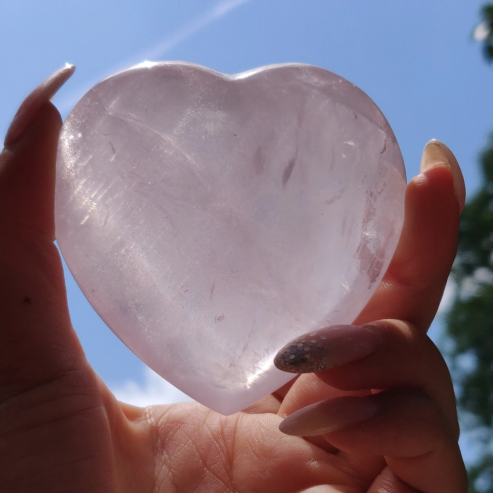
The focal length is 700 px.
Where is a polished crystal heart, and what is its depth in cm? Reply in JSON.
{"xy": [226, 215], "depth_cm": 16.8}
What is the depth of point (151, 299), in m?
0.170
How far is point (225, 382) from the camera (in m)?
0.171
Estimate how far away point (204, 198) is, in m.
0.168
